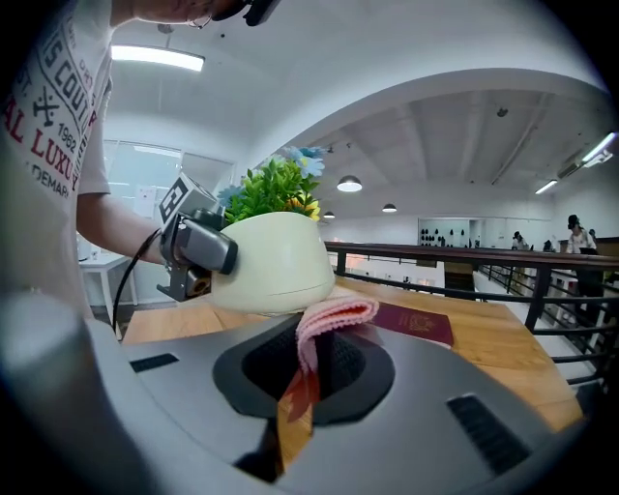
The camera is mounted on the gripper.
The point at (250, 272) lies at roughly 4.1 inches from the camera.
The point at (419, 154) lies at roughly 119.3 inches from the camera.
The point at (301, 333) lies at roughly 3.1 inches from the camera.
The point at (320, 337) lies at roughly 3.2 inches from the camera.
